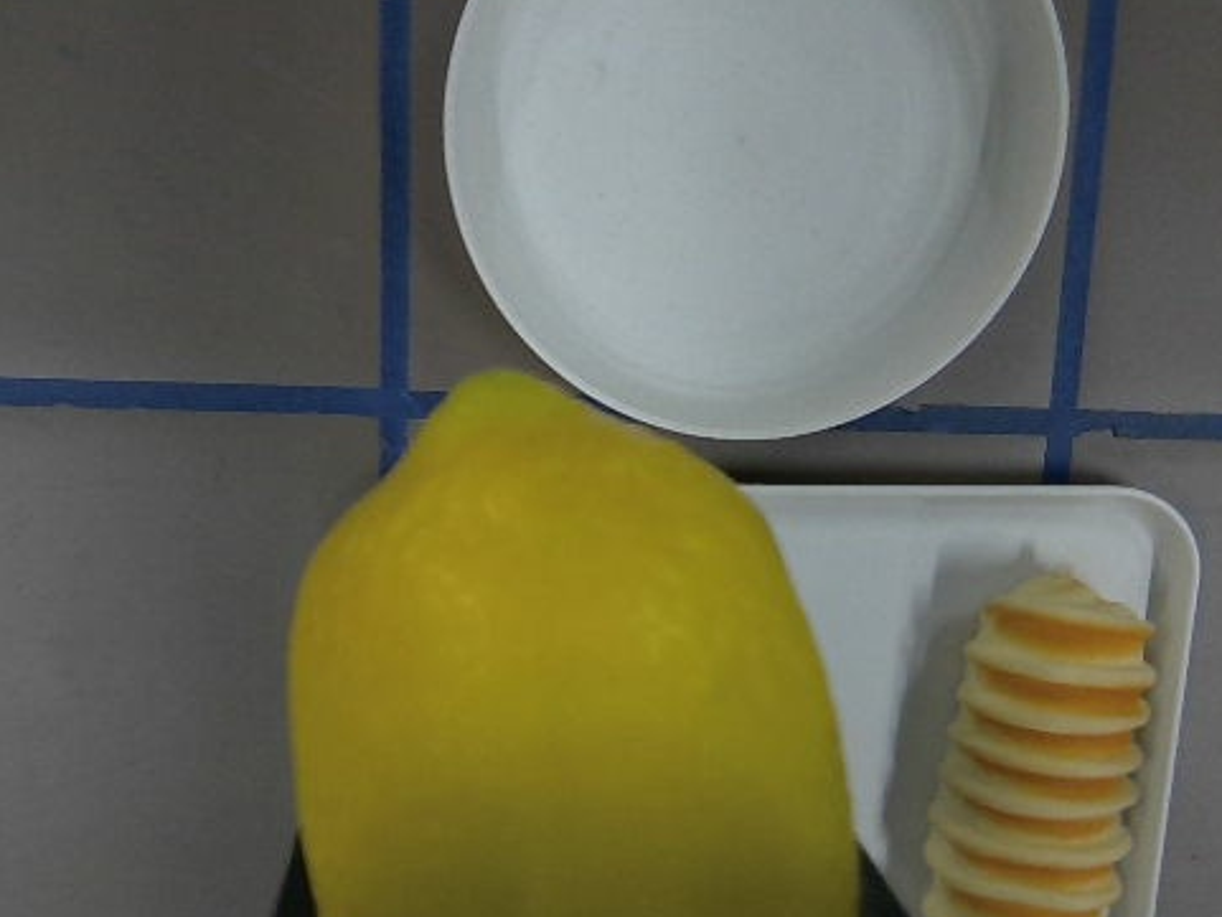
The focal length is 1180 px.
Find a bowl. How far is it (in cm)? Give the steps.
Location: (760, 77)
Endpoints: (445, 142), (1065, 142)
Size in the image = 1065 - 445 = 620 px
Real size: about 19.6 cm
Depth = focal length * real size / size in the image = 1180 * 19.6 / 620 = 37.3 cm
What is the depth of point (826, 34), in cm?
38.9
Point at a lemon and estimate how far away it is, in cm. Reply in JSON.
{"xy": [572, 786], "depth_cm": 13.0}
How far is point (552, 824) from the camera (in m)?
0.13
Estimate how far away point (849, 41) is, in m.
0.39
